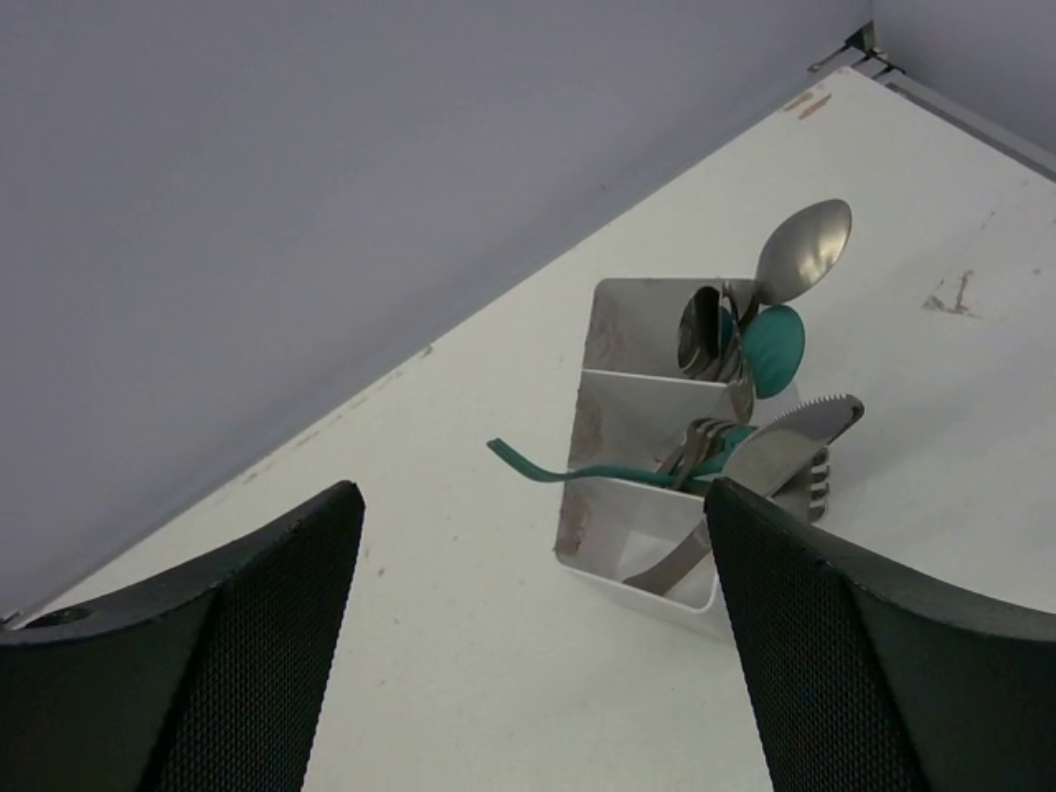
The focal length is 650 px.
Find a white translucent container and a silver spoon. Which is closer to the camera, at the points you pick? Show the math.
White translucent container: at (636, 405), depth ≈ 35.7 cm
Silver spoon: at (804, 246), depth ≈ 26.7 cm
Compare the depths: 26.7 < 35.7
Answer: silver spoon
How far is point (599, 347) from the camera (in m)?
0.360
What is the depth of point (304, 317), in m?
0.615
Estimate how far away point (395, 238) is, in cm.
58.6
